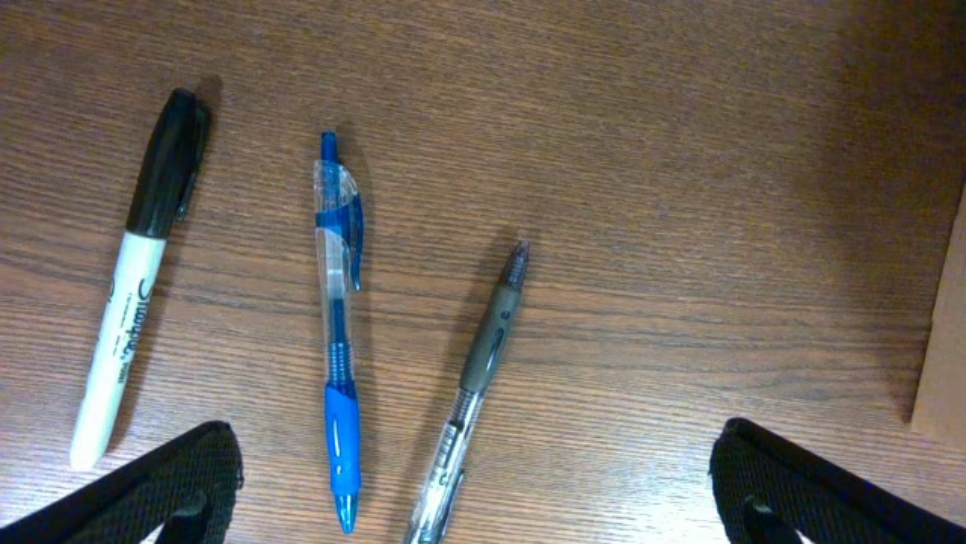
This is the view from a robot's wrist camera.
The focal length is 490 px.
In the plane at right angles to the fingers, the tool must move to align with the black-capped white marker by 11 cm left and 0 cm up.
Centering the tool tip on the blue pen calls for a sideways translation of 5 cm left.
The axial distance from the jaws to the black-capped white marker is 8 cm.
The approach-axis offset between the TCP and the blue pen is 7 cm.
